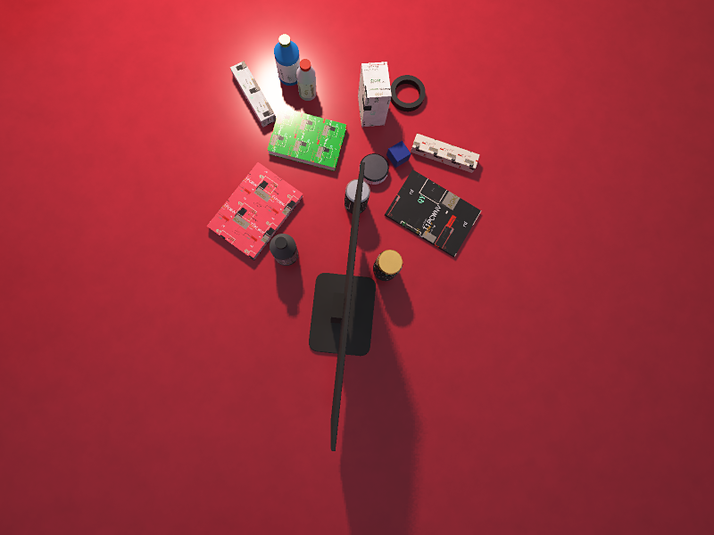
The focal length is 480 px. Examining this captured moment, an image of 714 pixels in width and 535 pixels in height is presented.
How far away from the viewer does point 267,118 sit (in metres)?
1.370

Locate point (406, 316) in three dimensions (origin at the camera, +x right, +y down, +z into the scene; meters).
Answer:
(0.139, 0.139, 1.341)

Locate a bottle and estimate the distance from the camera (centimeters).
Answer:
(306,80), 132.2 centimeters

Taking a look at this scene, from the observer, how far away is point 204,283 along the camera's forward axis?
1325 mm

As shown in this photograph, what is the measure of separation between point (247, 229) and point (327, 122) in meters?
0.390

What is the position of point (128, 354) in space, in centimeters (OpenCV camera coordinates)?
(-61.3, 23.4, 128.3)

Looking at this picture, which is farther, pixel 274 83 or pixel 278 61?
pixel 274 83

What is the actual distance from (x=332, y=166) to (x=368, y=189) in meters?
0.164

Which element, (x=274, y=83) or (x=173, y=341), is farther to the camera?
(x=274, y=83)

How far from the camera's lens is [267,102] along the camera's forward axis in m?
1.377

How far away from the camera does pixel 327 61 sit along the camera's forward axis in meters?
1.452

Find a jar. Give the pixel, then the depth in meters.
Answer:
(387, 265), 1.236 meters

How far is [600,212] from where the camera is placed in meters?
1.423

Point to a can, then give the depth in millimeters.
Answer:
(375, 168), 1369 millimeters

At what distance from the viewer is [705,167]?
146.6 cm

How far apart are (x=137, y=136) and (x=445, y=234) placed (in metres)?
0.934

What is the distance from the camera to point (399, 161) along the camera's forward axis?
1.370 m

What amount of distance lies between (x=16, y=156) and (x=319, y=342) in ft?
3.312

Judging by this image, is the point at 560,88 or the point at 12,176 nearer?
the point at 12,176

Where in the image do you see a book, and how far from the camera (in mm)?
[255, 210], 1337 mm

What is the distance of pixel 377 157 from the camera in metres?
1.375
